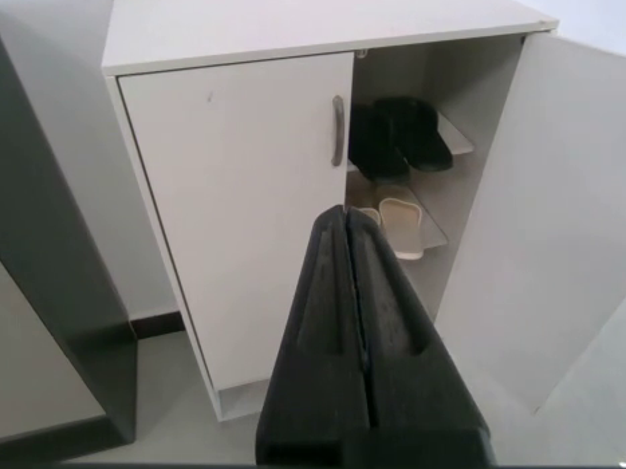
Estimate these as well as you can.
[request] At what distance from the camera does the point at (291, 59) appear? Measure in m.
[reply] 0.484 m.
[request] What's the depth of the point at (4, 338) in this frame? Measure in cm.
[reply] 64.9 cm.
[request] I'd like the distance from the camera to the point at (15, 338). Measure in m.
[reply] 0.655 m.
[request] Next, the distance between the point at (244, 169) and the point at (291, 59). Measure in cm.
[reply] 14.6 cm.
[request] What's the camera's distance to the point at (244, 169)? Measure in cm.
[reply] 56.1 cm.
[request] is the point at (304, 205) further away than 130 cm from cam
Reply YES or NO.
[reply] NO.
